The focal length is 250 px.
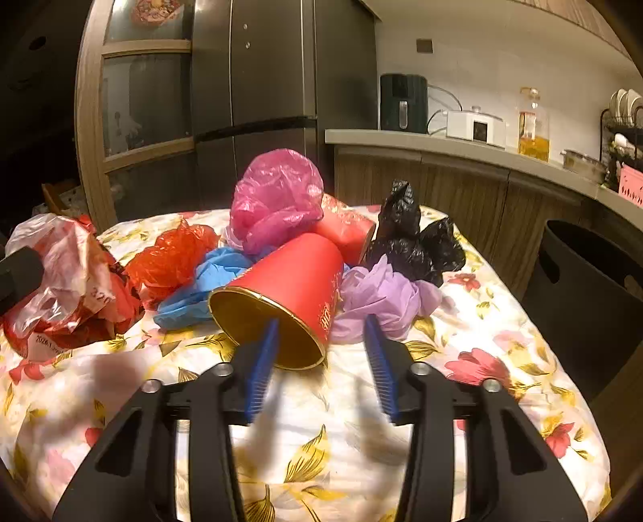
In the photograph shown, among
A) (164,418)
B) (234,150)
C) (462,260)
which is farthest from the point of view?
(234,150)

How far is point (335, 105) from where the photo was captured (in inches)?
32.17

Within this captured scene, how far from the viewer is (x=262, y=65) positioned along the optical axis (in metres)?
0.664

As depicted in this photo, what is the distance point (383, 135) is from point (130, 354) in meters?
0.824

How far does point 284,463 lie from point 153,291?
6.48 inches

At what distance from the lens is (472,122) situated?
70.3 cm

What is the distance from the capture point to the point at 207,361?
151 millimetres

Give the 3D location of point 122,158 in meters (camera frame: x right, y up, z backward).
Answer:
(-0.890, 0.470, -0.781)

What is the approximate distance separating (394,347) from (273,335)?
52 mm

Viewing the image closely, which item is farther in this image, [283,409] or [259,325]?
[259,325]

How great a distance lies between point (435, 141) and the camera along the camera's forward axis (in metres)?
0.630

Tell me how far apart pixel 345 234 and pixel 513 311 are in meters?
0.198

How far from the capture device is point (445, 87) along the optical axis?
2.963 feet

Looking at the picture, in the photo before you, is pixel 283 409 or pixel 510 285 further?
pixel 510 285

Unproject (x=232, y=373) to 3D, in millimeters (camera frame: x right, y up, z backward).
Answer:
(-30, -38, -75)

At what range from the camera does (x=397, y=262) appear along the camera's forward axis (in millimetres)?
195

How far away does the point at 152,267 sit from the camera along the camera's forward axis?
0.544 ft
